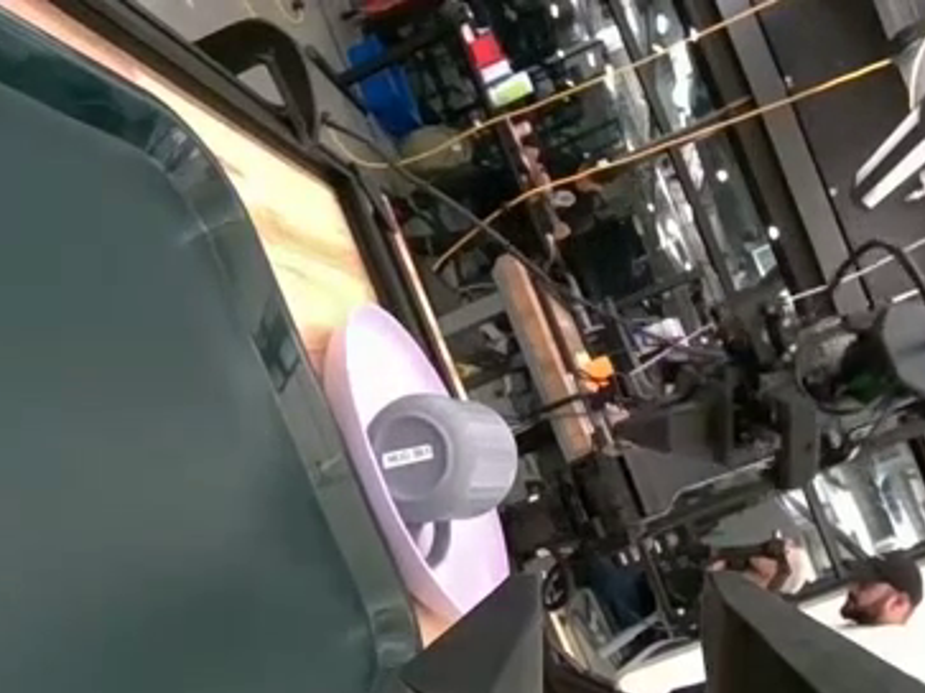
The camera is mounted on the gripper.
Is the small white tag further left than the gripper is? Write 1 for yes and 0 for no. 1
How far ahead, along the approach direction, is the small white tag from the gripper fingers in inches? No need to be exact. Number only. 16
